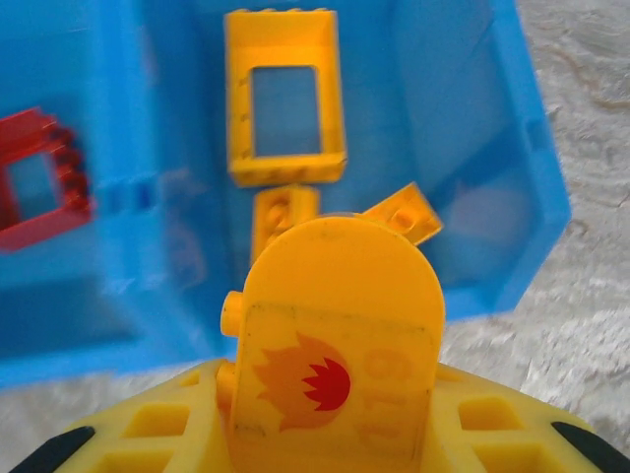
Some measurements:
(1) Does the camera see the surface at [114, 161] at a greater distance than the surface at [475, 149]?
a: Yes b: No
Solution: b
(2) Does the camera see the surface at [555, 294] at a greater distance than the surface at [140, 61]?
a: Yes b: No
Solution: a
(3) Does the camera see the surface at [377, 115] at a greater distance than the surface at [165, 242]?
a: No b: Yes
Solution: b
